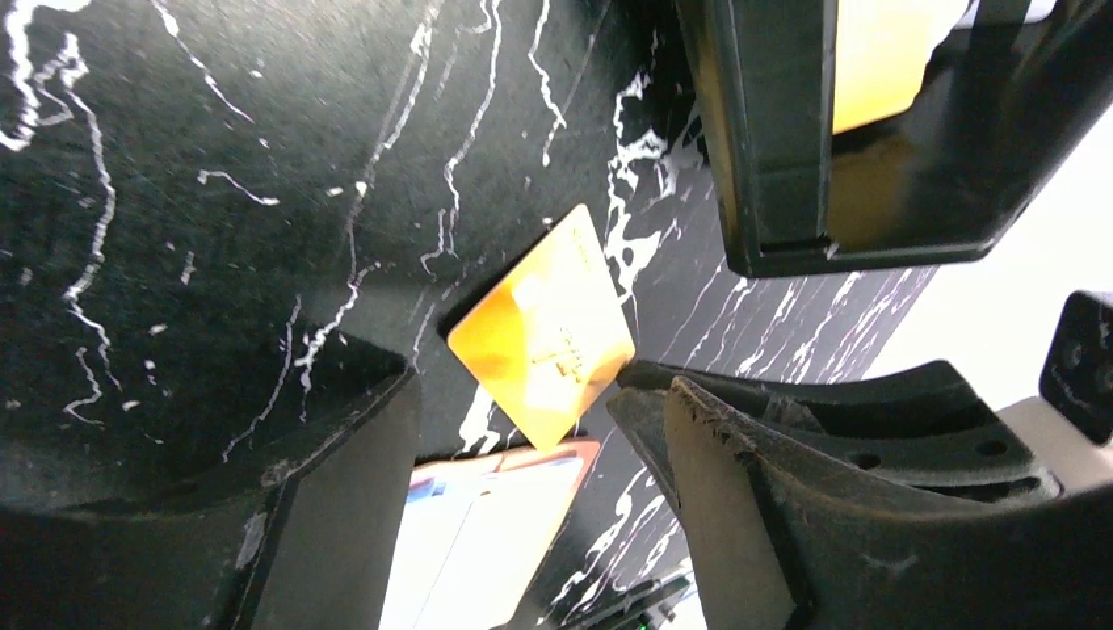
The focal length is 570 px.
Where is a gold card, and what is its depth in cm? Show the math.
Position in the image: (542, 344)
Opposite edges: (493, 398), (611, 280)
Size in the image = √((611 - 493)² + (398 - 280)²) = 167 px
Physical size ≈ 5.3 cm
Depth = focal length × physical size / size in the image = 570 × 5.3 / 167 = 18.1 cm
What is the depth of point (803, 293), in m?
0.321
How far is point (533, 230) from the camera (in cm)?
15.1
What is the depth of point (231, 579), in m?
0.062
